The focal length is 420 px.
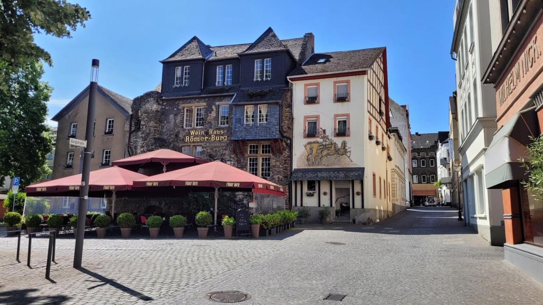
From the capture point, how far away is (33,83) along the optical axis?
34.5 metres

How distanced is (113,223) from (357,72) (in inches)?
710

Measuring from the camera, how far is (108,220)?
1794cm

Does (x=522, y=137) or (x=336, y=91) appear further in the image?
(x=336, y=91)

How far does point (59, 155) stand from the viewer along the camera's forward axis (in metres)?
36.8

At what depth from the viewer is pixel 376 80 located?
3312cm

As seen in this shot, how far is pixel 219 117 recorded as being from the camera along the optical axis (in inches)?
1244

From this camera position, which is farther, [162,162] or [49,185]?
[162,162]

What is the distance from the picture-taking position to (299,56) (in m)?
32.5

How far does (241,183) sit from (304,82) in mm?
14391

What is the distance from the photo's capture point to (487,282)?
8.31 metres

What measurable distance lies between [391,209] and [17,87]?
33.4m

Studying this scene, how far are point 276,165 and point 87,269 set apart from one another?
20.8m

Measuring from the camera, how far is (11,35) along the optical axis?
8.06 meters

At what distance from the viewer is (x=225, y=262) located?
10.6 m

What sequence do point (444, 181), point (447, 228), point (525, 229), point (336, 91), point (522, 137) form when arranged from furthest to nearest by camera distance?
point (444, 181), point (336, 91), point (447, 228), point (525, 229), point (522, 137)

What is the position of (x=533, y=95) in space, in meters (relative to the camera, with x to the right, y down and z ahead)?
(5.38, -1.17, 8.66)

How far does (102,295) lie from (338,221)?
21995 millimetres

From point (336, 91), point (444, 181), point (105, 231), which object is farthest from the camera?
point (444, 181)

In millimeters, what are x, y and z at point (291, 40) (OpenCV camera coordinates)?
(1668, -9526, 35594)

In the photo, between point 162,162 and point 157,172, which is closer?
point 162,162

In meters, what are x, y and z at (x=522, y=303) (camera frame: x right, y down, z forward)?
(3.95, 2.38, 6.61)

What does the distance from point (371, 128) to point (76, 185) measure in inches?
786
